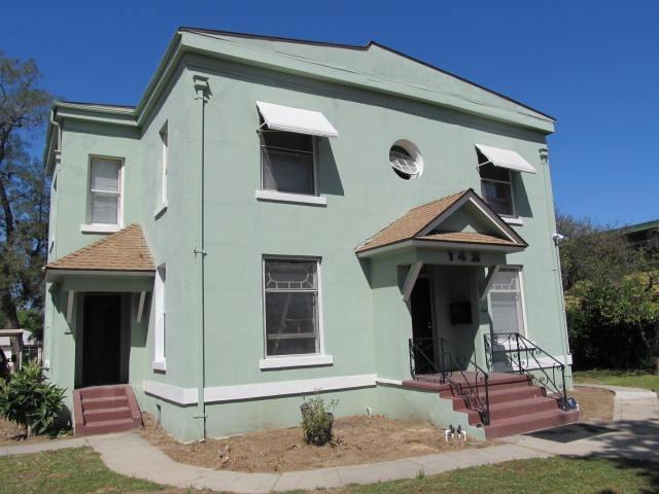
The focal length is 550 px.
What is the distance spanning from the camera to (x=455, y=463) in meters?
7.71

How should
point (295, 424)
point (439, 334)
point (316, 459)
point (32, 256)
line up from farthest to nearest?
point (32, 256)
point (439, 334)
point (295, 424)
point (316, 459)

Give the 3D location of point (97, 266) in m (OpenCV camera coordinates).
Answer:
(-4.89, 0.40, 11.62)

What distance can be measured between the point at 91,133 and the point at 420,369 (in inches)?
382

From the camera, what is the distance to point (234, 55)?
10.7m

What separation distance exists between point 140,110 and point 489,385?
401 inches

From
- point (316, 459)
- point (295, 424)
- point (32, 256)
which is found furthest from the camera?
point (32, 256)

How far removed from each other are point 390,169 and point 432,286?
2837mm

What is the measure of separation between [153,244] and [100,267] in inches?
49.1

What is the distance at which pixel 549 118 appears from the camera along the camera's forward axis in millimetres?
15930

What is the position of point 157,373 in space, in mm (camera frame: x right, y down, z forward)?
(-3586, 2622, 11461)

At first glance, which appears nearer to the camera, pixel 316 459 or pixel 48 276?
pixel 316 459

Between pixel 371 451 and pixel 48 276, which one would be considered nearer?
pixel 371 451

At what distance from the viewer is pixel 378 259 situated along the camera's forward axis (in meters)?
11.6

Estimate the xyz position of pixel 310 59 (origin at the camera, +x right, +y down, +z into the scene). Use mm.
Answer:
(-410, -4048, 11875)

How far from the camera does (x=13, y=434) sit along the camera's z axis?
1125cm

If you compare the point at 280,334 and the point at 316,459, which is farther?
the point at 280,334

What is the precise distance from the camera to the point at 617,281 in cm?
1883

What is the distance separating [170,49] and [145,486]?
311 inches

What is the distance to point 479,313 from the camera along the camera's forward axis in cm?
1180

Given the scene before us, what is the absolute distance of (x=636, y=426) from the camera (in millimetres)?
9617

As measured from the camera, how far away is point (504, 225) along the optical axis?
11.7 metres

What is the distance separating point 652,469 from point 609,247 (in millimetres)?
20445
